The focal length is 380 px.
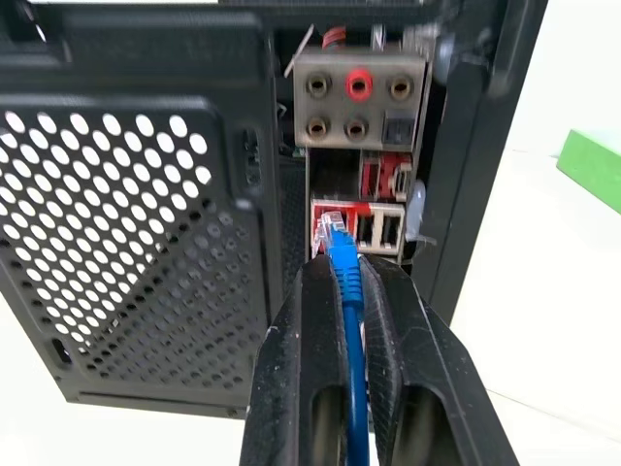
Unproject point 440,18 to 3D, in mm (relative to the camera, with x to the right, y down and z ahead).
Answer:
(35, -56, 98)

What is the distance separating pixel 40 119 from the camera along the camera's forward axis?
118 millimetres

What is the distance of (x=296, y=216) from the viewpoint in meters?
0.14

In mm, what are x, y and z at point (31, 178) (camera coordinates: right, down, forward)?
(-95, -19, 131)

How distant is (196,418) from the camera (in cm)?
20.4

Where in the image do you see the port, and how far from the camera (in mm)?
(349, 219), 134 mm

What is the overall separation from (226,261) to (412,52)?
0.309ft

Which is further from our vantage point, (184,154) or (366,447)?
(184,154)

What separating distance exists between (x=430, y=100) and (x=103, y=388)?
205 millimetres

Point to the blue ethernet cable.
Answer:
(346, 292)

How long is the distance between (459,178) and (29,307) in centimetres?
18.4

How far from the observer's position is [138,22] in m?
0.10

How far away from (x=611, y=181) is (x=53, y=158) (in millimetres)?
478

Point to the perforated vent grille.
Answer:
[108,223]

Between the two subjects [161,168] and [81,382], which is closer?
[161,168]

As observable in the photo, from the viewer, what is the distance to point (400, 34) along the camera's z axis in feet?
0.36

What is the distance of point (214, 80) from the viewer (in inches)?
4.19

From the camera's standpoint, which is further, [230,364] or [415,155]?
[230,364]

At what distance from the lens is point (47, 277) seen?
0.16 meters

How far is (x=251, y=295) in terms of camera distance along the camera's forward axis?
155mm
